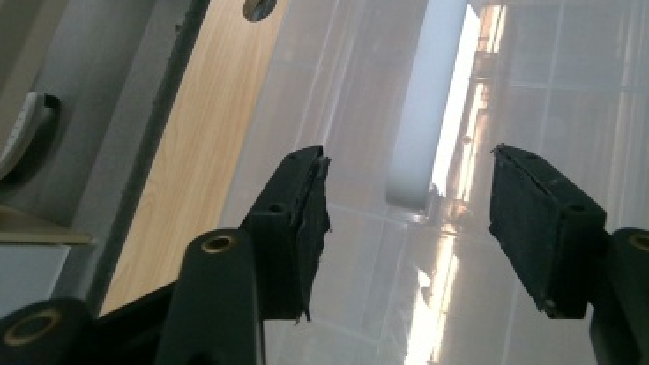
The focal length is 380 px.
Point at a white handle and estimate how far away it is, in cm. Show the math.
Pixel: (429, 108)
Endpoints: (411, 68), (449, 76)
Size in pixels = √((449 - 411)² + (76 - 68)²) = 39 px
True size ≈ 1.1 cm
Distance from the camera = focal length × true size / size in pixels = 380 × 1.1 / 39 = 10.7 cm
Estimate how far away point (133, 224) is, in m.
0.44
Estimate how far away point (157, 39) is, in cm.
145.9
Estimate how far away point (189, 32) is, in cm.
140.7
